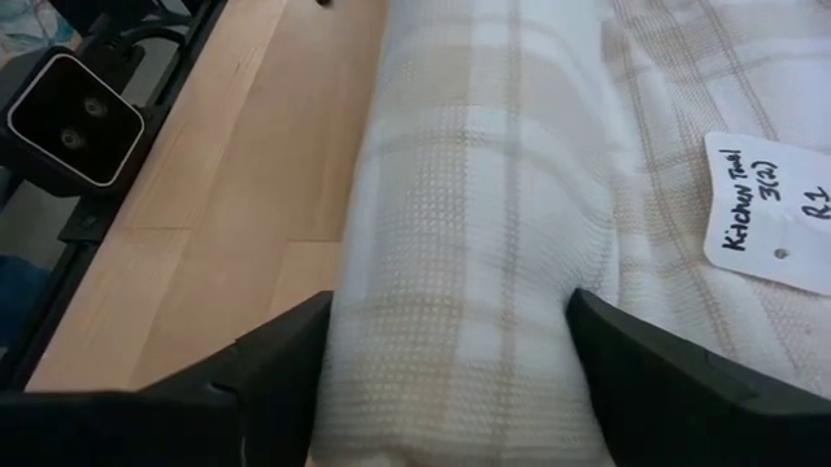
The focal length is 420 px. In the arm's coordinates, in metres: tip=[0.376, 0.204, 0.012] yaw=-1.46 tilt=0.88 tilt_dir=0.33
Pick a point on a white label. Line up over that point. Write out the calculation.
White label: pixel (773, 213)
Going straight down, the gripper lands at: (455, 306)
Error right in the image ≈ 0.093 m
Error up in the image ≈ 0.029 m
Image right, in the arm's axes = (cos(yaw), sin(yaw)) = (cos(-1.46), sin(-1.46)) = (0.111, -0.994)
Image up, in the arm's axes = (-sin(yaw), cos(yaw)) = (0.994, 0.111)
Move = error right × image right + error up × image up = 0.093 × (0.111, -0.994) + 0.029 × (0.994, 0.111) = (0.039, -0.089) m
Target = tip + move = (0.376, 0.204) + (0.039, -0.089) = (0.415, 0.115) m
Distance to move = √(0.039² + (-0.089)²) = 0.097 m
Already lined up (within 0.02 m)? 0.097 ≥ 0.02, so no
